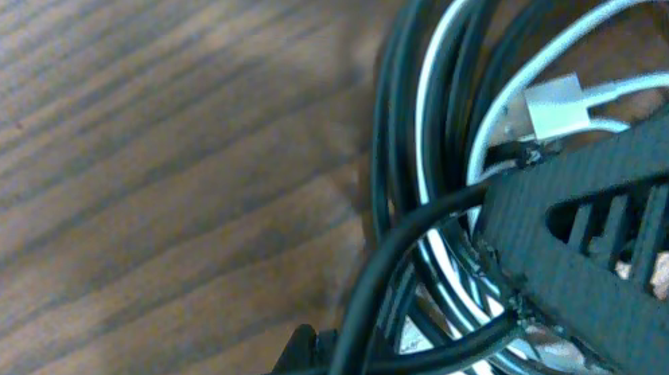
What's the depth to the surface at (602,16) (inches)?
From the lens, the surface at (602,16) is about 5 in away.

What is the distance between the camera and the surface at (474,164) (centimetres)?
The distance between the lens and the surface at (474,164) is 12 cm.

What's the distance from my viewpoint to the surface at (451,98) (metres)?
From where the picture was taken, the surface at (451,98) is about 0.12 m away.

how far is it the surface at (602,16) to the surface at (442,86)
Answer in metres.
Measured point to point, the surface at (602,16) and the surface at (442,86) are 0.05 m apart.

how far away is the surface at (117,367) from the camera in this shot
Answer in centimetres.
The distance from the camera to the surface at (117,367) is 11 cm.

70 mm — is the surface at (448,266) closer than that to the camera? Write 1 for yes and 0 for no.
0

